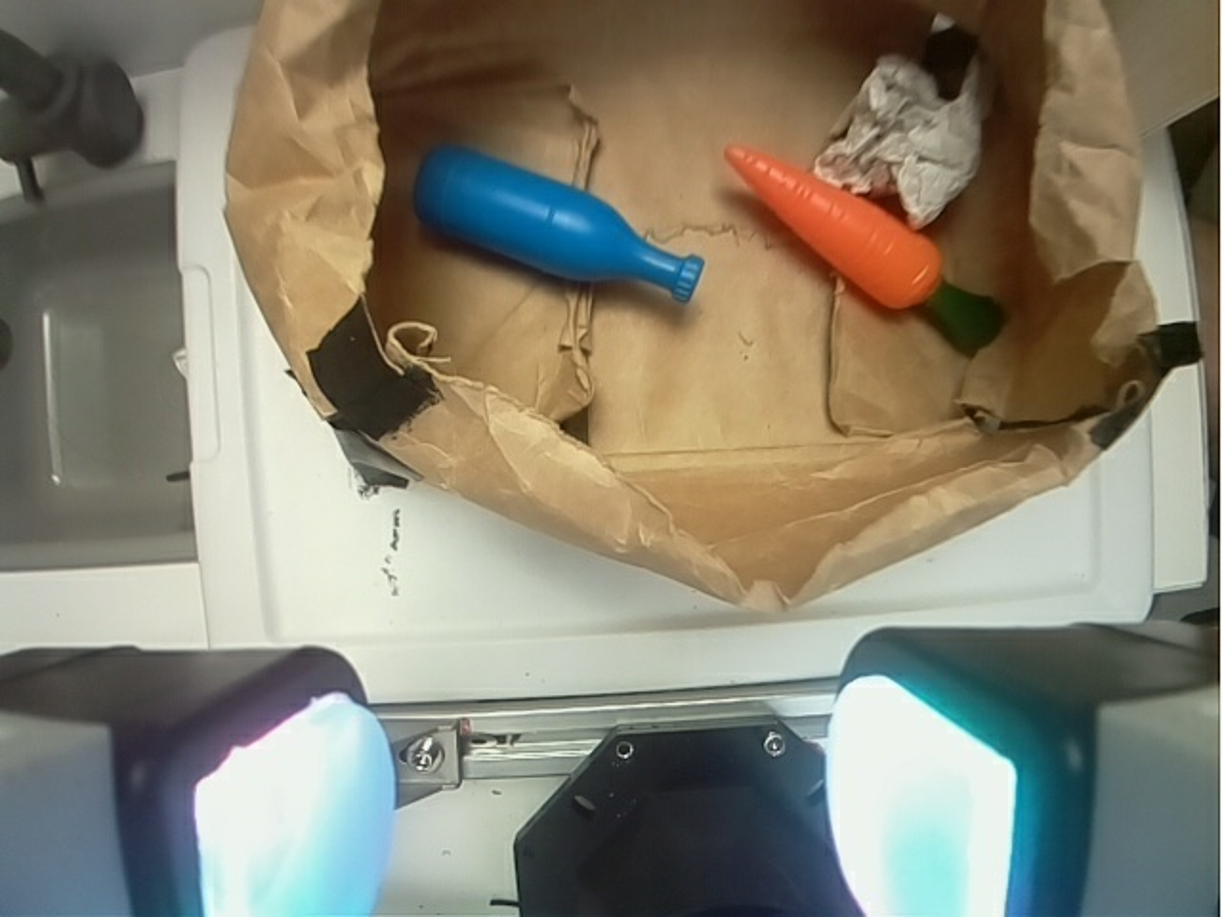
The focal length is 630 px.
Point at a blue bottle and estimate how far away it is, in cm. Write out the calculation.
Pixel: (478, 199)
Endpoints: (417, 176), (697, 282)
Apparent span = √((697 - 417)² + (282 - 176)²) = 299 px
Physical span ≈ 11.5 cm
Depth = focal length × physical span / apparent span = 630 × 11.5 / 299 = 24.2 cm
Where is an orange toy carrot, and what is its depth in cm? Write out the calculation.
Pixel: (881, 256)
Endpoints: (726, 157), (998, 331)
Apparent span = √((998 - 726)² + (331 - 157)²) = 323 px
Physical span ≈ 13.1 cm
Depth = focal length × physical span / apparent span = 630 × 13.1 / 323 = 25.6 cm
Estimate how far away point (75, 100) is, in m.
0.247
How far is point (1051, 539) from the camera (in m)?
0.261
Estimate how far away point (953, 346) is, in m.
0.257
